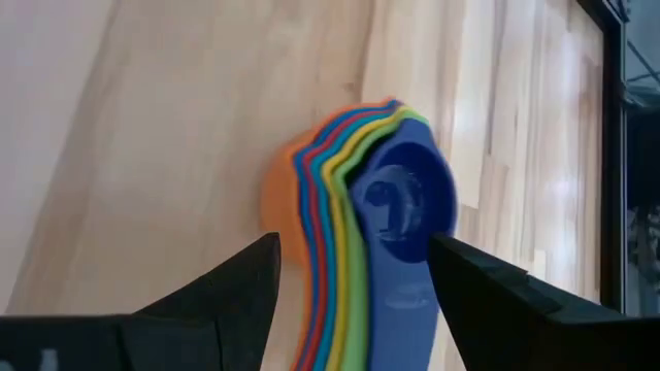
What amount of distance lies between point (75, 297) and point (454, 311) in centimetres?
13.9

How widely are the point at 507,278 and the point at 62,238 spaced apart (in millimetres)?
154

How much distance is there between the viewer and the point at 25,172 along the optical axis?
0.409ft

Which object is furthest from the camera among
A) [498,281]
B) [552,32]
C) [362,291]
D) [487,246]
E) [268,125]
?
[552,32]

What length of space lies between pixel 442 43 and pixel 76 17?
240 mm

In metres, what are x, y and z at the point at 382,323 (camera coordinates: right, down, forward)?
(0.020, 0.049, 0.120)

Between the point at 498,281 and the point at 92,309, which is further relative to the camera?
the point at 92,309

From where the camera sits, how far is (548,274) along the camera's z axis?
33.4 centimetres

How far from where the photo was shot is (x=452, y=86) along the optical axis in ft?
0.887

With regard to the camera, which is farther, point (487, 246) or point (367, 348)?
point (487, 246)

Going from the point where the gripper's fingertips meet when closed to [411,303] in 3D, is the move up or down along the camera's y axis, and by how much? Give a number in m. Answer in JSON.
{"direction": "down", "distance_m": 0.026}

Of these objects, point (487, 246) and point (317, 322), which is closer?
point (317, 322)

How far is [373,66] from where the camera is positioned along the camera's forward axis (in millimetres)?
225

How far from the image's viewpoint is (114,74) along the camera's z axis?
143 mm

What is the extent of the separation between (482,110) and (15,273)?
0.317 metres

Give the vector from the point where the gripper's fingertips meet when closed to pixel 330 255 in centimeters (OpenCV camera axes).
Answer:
(-0.9, 0.5, 0.7)

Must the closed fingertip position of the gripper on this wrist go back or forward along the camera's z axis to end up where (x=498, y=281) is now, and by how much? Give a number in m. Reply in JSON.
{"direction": "back", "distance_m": 0.038}

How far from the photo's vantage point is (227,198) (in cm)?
16.6

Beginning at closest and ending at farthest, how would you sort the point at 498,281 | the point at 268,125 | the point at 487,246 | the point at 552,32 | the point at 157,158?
1. the point at 498,281
2. the point at 157,158
3. the point at 268,125
4. the point at 487,246
5. the point at 552,32

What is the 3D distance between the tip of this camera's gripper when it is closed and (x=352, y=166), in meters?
0.029

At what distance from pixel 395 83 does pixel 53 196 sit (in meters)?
0.202

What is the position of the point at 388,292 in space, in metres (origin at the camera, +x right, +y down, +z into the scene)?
(0.022, 0.038, 0.121)

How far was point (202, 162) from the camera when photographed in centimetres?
16.0

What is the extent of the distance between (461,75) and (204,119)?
0.216m

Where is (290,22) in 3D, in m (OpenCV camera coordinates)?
(-0.021, -0.095, 0.192)

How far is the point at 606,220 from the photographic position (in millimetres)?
409

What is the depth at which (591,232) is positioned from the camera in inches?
15.65
